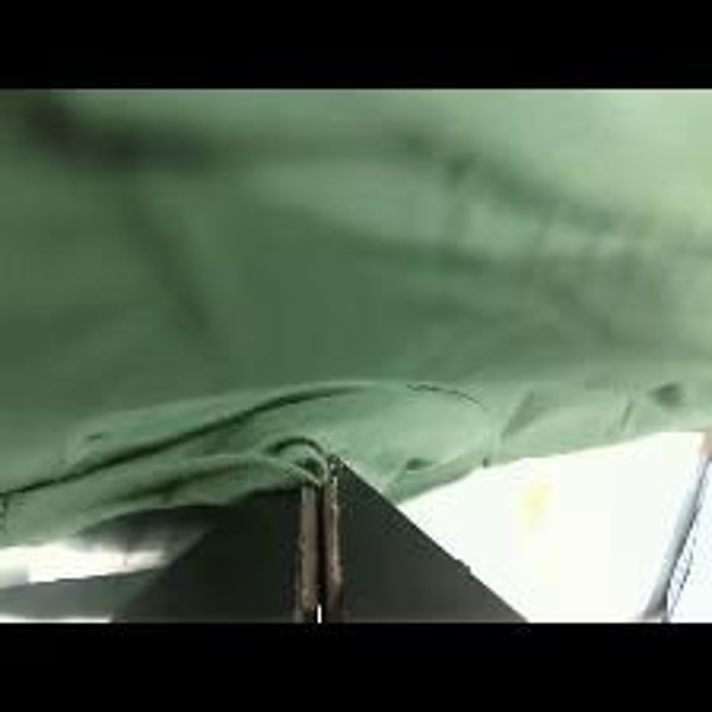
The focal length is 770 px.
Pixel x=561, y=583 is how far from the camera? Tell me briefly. Estimated at 0.563 m.
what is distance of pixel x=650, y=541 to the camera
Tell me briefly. Roughly 0.672 m.
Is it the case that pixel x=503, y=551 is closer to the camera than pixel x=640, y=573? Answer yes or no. Yes.
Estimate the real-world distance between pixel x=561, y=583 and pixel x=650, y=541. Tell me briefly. Looks like 0.156 m.
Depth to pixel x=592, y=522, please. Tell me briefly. 0.567 m, roughly.
